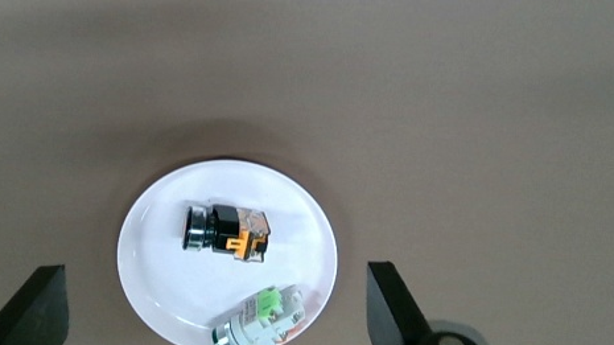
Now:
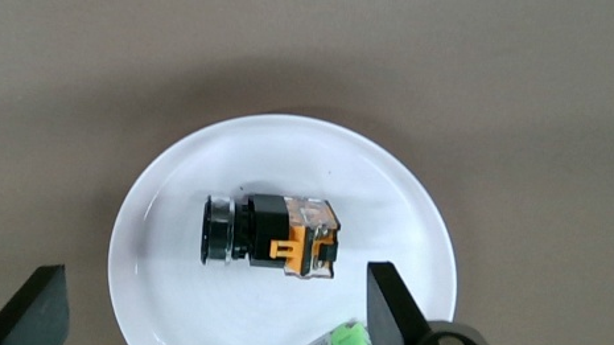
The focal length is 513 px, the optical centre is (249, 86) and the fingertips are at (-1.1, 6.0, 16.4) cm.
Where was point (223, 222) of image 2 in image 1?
[199, 225]
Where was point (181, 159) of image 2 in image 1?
[171, 180]
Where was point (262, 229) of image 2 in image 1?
[222, 231]
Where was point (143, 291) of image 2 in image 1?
[138, 263]
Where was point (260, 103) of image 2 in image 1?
[227, 148]
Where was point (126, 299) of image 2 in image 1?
[127, 268]
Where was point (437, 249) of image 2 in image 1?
[327, 246]
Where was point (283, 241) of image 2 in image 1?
[234, 239]
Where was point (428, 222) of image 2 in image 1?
[323, 230]
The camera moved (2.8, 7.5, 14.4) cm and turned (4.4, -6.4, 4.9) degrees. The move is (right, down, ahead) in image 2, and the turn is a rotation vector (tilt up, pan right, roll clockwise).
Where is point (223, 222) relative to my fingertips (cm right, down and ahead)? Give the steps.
Match in image 1: (199, 225)
Lens distortion: small
Without the rotation = (199, 225) rotated by (-4.4, 6.4, -4.9) degrees = (270, 269)
Parallax in x = 270 - 223 = 47 px
Pixels from centre = 270 - 249 = 21 px
Depth = (focal length * move right - pixels from centre * move ahead) / parallax = (513 * 2.8 - 21 * 14.4) / 47 = (1436.4 - 302.4) / 47 = 1134 / 47 = 24.1 cm
Right of the camera = (x - centre x) * depth / focal length = (223 - 249) * 24.1 / 513 = -1.2 cm
Down from the camera = (y - centre y) * depth / focal length = (222 - 86) * 24.1 / 513 = 6.4 cm
Offset = (right, down, depth) - fingertips = (-1.2, 6.4, 24.1) - (-1.1, 6.0, 16.4) = (-0.1, 0.4, 7.7) cm
Would closing now pinch that exact spot? no
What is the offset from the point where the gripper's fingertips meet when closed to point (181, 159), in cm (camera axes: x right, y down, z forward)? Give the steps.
Match in image 1: (171, 180)
Lens distortion: small
Without the rotation = (171, 180) rotated by (-4.4, 6.4, -4.9) degrees = (238, 224)
Parallax in y = 224 - 159 = 65 px
Pixels from centre = 224 - 86 = 138 px
Depth = (focal length * move down - pixels from centre * move ahead) / parallax = (513 * 7.5 - 138 * 14.4) / 65 = (3847.5 - 1987.2) / 65 = 1860.3 / 65 = 28.6 cm
Right of the camera = (x - centre x) * depth / focal length = (181 - 249) * 28.6 / 513 = -3.8 cm
Down from the camera = (y - centre y) * depth / focal length = (159 - 86) * 28.6 / 513 = 4.1 cm
Offset = (right, down, depth) - fingertips = (-3.8, 4.1, 28.6) - (-1.1, 6.0, 16.4) = (-2.7, -1.9, 12.2) cm
Would closing now pinch that exact spot? no
